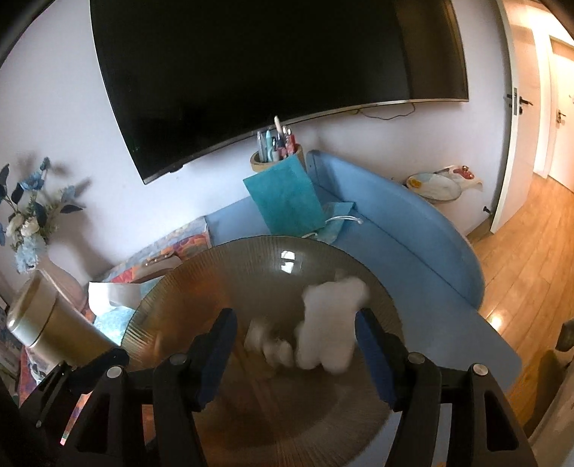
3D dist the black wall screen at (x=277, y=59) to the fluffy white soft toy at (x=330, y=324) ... 15.7 in
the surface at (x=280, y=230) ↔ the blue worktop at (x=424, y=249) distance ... 8.9 in
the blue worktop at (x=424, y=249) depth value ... 11.1 in
